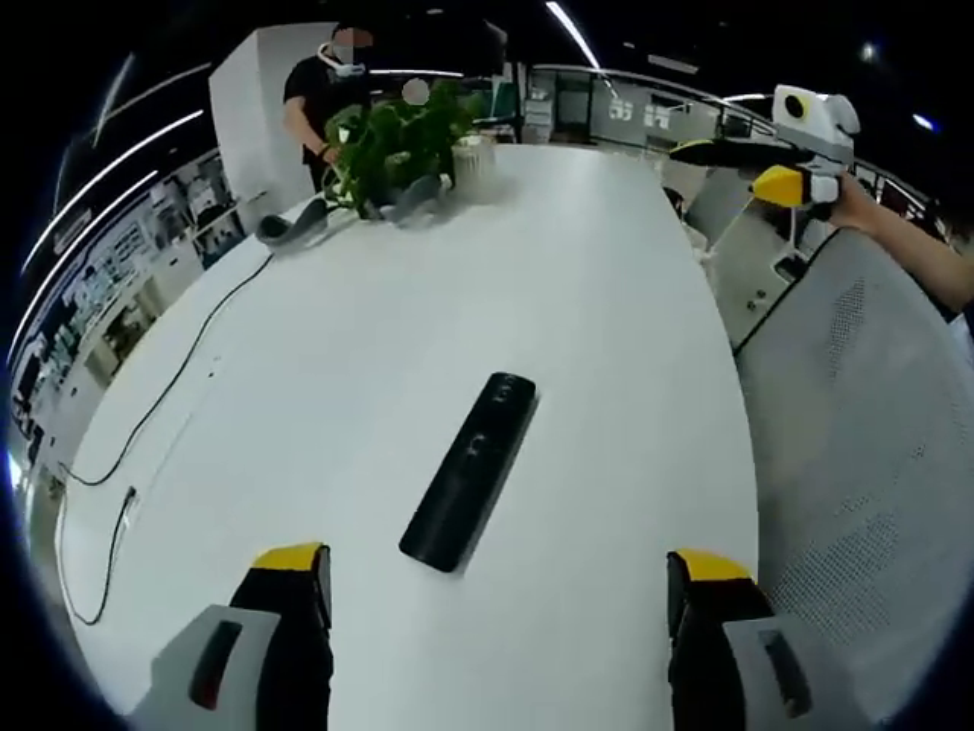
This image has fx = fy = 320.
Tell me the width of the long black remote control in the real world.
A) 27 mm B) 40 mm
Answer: B
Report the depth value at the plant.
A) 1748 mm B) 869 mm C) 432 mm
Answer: C
